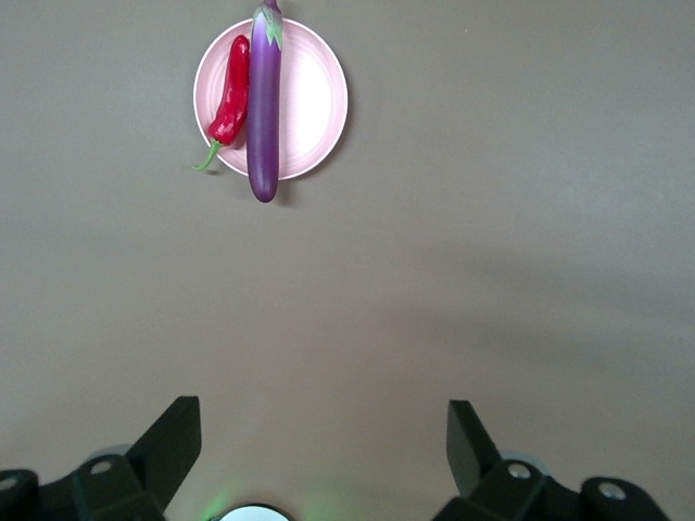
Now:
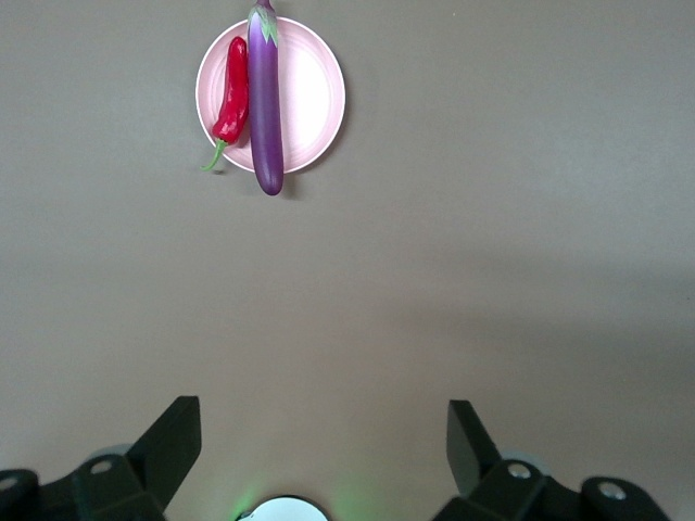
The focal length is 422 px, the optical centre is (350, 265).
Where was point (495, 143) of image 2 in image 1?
[497, 166]
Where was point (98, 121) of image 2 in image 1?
[91, 110]
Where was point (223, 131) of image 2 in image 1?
[218, 132]
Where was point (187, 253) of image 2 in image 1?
[174, 252]
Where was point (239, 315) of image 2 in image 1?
[223, 319]
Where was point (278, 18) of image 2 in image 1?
[284, 20]
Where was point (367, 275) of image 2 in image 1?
[357, 289]
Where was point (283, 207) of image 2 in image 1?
[277, 214]
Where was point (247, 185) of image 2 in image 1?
[240, 188]
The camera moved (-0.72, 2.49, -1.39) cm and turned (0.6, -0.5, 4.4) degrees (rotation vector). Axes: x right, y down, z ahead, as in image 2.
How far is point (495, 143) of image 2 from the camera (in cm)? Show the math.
Match in image 1: (497, 166)
Lens distortion: small
Without the rotation = (497, 166) rotated by (-0.6, 0.5, -4.4) degrees = (493, 159)
Parallax in y = 159 − 143 = 16 px
Pixels from centre = 159 − 265 = -106 px
Depth = (focal length × move down − pixels from centre × move ahead) / parallax = (422 × 2.49 − (-106) × (-1.39)) / 16 = (1050.78 − 147.34) / 16 = 903.44 / 16 = 56.5 cm
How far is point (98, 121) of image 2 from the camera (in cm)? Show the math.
Match in image 1: (91, 110)
Lens distortion: small
Without the rotation = (91, 110) rotated by (-0.6, 0.5, -4.4) degrees = (86, 136)
Parallax in y = 136 − 121 = 15 px
Pixels from centre = 136 − 265 = -129 px
Depth = (focal length × move down − pixels from centre × move ahead) / parallax = (422 × 2.49 − (-129) × (-1.39)) / 15 = (1050.78 − 179.31) / 15 = 871.47 / 15 = 58.1 cm
